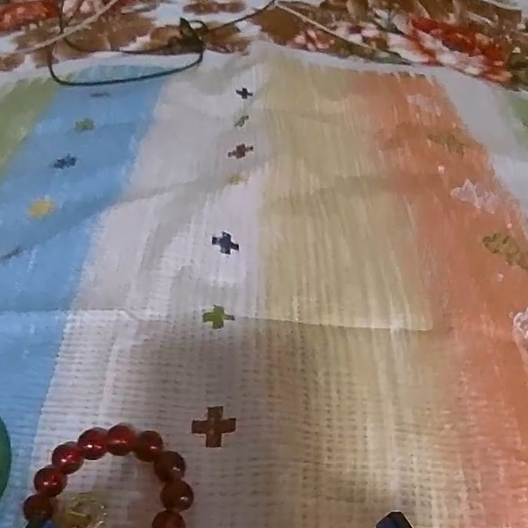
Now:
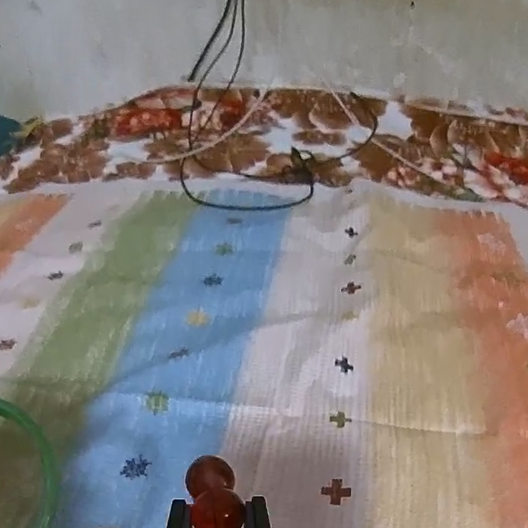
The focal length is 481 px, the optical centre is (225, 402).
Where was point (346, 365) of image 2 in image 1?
[228, 244]
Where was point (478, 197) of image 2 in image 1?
[405, 61]
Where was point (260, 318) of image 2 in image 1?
[119, 197]
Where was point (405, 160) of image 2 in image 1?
[316, 24]
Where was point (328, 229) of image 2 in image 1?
[215, 91]
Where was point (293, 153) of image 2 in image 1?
[182, 23]
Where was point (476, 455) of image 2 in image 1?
[422, 363]
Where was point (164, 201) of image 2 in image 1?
[26, 89]
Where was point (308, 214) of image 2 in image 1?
[192, 79]
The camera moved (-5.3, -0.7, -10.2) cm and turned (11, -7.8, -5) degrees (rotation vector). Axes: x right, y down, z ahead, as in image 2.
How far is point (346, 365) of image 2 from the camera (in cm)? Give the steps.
Same point in image 1: (228, 244)
Lens distortion: too large to triangulate
Depth by eye ≈ 38.2 cm
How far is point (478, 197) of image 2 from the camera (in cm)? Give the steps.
Same point in image 1: (405, 61)
Lens distortion: too large to triangulate
Depth by eye ≈ 59.1 cm
